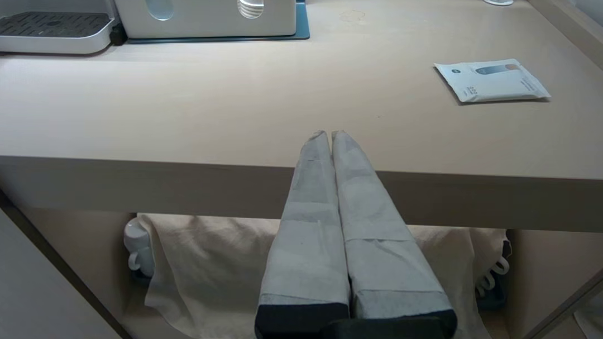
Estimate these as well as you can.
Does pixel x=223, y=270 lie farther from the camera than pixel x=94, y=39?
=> yes
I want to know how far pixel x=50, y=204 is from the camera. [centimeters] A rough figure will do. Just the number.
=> 47
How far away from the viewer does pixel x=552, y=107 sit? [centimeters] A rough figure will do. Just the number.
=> 46
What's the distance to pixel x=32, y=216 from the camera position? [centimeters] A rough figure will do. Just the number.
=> 51
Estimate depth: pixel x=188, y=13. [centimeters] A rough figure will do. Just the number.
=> 56
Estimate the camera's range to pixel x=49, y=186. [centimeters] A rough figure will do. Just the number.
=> 44
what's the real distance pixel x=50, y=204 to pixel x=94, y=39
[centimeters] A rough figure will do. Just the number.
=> 26
